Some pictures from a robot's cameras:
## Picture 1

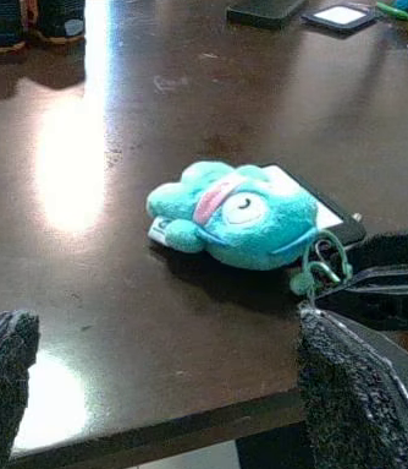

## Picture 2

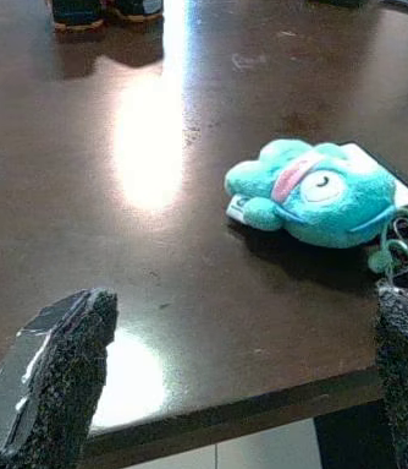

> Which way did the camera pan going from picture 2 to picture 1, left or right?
right
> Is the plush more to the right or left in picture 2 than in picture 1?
right
